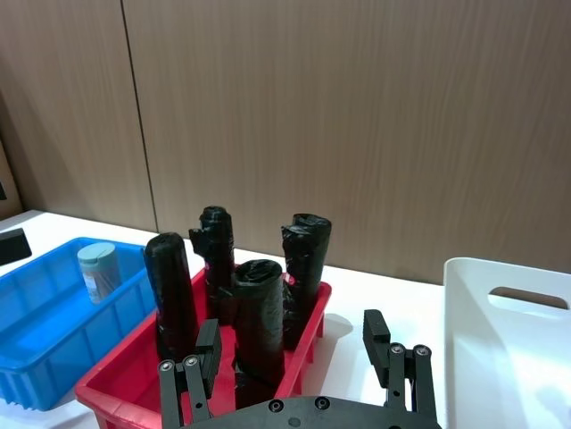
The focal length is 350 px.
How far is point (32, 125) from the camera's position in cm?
76.5

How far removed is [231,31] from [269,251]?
0.379m

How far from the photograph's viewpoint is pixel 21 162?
82.2cm

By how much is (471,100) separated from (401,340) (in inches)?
12.96

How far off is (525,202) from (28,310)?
710mm

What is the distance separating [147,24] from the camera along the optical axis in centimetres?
58.6

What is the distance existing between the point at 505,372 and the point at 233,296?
13.37 inches

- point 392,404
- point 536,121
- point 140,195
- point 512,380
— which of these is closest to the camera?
point 392,404

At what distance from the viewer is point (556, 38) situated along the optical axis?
0.408 meters

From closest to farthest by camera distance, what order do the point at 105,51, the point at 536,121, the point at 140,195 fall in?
the point at 536,121, the point at 105,51, the point at 140,195

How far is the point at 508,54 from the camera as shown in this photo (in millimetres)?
429

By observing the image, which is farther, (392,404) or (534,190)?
(534,190)

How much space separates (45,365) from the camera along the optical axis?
34.6cm

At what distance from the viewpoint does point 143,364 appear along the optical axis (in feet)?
1.219

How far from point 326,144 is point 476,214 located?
24.6cm

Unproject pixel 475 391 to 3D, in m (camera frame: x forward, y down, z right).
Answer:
(0.384, 0.194, 0.212)

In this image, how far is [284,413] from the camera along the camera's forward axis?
0.106 metres

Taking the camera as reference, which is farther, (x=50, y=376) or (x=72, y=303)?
(x=72, y=303)

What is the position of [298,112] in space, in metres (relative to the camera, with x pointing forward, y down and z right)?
(0.550, -0.161, 0.023)

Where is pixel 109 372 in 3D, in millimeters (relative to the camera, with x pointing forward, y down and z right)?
(327, 148, -164)

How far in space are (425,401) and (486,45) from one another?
0.466 metres

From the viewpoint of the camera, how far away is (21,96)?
2.435ft

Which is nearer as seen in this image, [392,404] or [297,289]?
[392,404]
